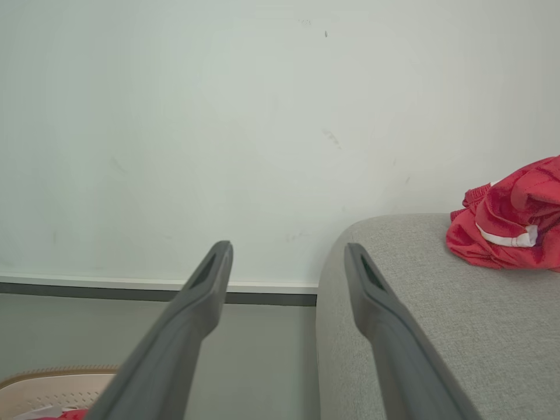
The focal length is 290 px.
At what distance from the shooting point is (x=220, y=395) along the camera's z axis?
523 millimetres

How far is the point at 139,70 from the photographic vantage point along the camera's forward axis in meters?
0.515

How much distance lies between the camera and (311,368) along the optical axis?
0.568 meters

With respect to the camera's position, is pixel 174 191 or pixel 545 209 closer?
pixel 545 209

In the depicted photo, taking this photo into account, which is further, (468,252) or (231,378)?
(231,378)

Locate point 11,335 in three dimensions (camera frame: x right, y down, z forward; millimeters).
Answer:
(-642, 297, 647)

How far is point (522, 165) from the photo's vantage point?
1.754 feet

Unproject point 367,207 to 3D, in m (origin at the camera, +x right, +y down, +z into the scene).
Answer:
(0.185, -0.006, 0.597)

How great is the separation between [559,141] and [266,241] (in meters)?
0.618

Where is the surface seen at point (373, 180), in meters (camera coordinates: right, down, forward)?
(0.186, -0.060, 0.571)

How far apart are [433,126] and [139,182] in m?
0.591

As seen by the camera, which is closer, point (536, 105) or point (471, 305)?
point (471, 305)

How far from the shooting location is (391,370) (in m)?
0.062

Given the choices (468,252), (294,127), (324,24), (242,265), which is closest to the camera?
(468,252)

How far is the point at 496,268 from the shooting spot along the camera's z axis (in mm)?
287

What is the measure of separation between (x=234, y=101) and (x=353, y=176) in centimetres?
26.5

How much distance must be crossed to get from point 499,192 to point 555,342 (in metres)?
0.143

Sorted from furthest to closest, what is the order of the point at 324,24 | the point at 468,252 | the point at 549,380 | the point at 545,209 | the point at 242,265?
the point at 242,265 > the point at 324,24 > the point at 468,252 > the point at 545,209 > the point at 549,380

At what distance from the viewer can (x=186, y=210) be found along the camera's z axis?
0.629m

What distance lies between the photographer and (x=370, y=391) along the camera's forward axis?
230mm

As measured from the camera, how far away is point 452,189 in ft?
1.864

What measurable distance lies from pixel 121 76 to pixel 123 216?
0.288 m

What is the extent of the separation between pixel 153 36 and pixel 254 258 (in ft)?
1.528
